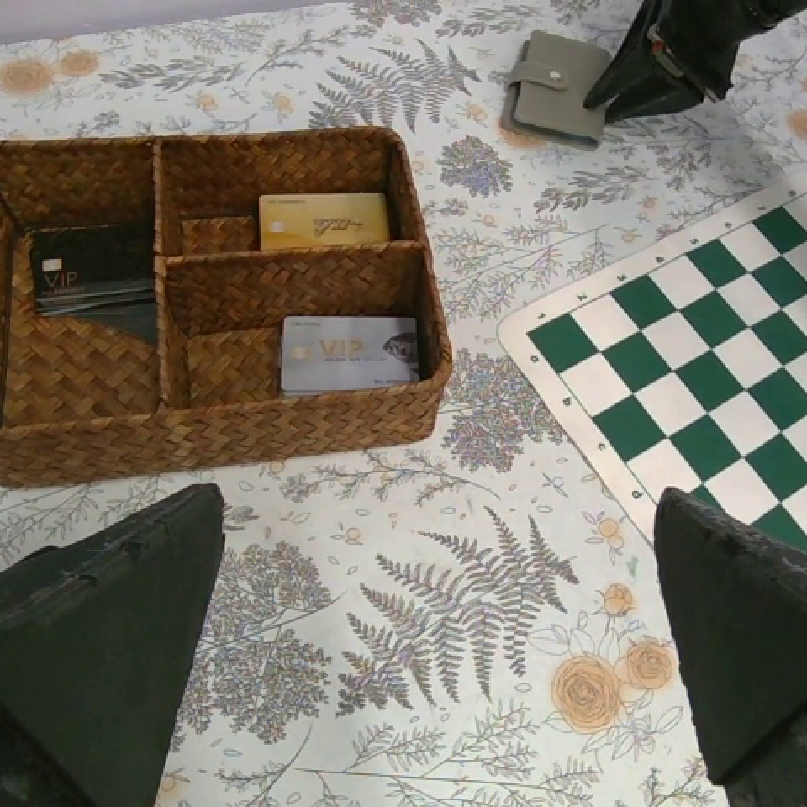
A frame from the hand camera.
The Euclidean distance from the gripper fingertips to the gold card seen at 305,219 is 37.9 cm.
The left-right offset of the wicker basket seen at 145,427 with respect to the end effector is 15.0 cm to the left.
The wicker basket seen at 145,427 has a depth from the camera of 36.7 cm.
